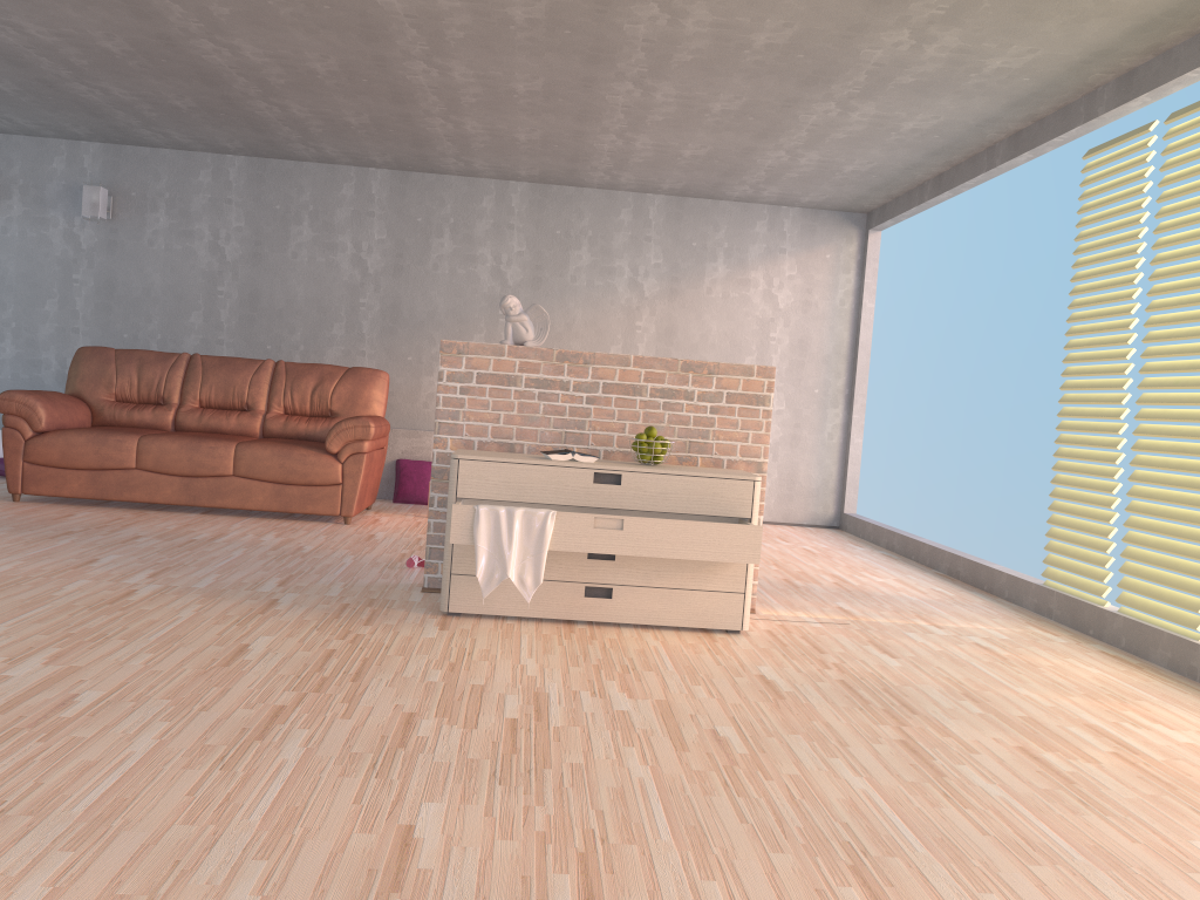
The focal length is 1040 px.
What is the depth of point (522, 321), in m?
4.346
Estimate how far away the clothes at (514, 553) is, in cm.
370.9
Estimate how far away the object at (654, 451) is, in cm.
416.0
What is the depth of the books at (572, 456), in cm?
407.8
